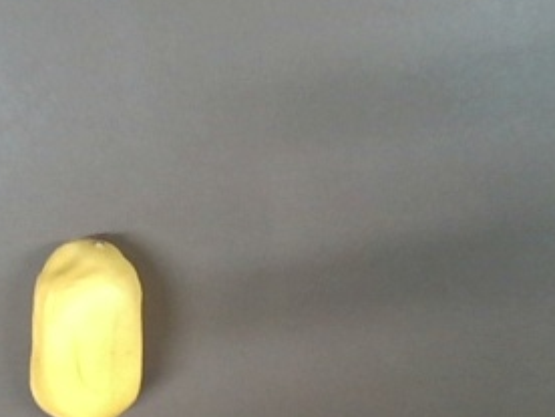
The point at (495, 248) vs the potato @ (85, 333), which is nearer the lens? The potato @ (85, 333)
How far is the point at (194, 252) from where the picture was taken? 38 centimetres
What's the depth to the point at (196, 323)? 39 centimetres
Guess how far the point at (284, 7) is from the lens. 37 centimetres
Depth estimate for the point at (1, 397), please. 38 centimetres
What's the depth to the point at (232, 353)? 39 centimetres
